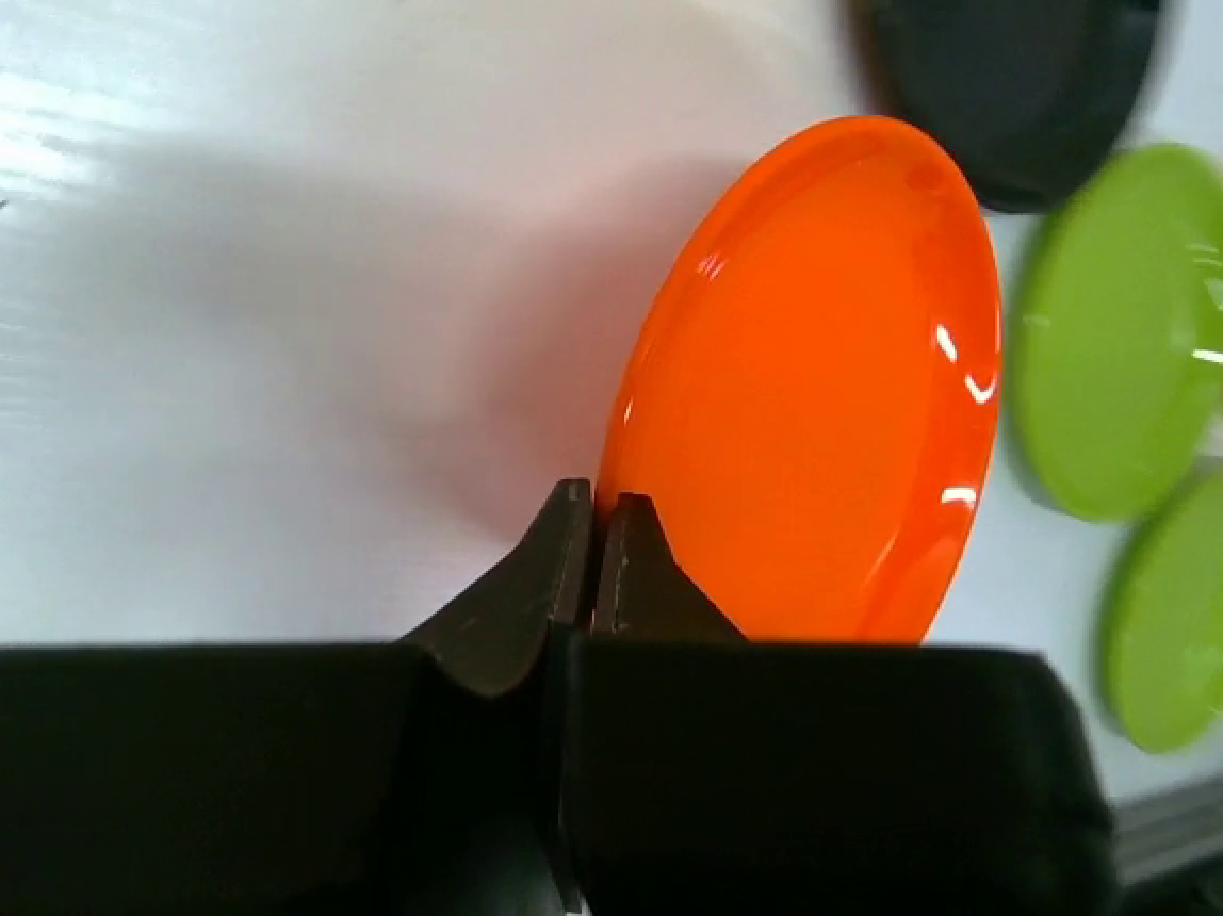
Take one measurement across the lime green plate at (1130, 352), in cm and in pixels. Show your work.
Real size ≈ 14.9 cm
Opposite edges: (1118, 516), (1142, 148)
Apparent size = √((1142 - 1118)² + (516 - 148)²) = 369 px
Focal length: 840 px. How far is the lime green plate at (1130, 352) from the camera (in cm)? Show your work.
Distance = focal length × real size / apparent size = 840 × 14.9 / 369 = 33.9 cm
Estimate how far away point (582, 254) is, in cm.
21.7
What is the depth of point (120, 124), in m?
0.162
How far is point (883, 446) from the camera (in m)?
0.216
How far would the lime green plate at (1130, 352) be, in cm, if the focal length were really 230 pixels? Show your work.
Distance = focal length × real size / apparent size = 230 × 14.9 / 369 = 9.3 cm
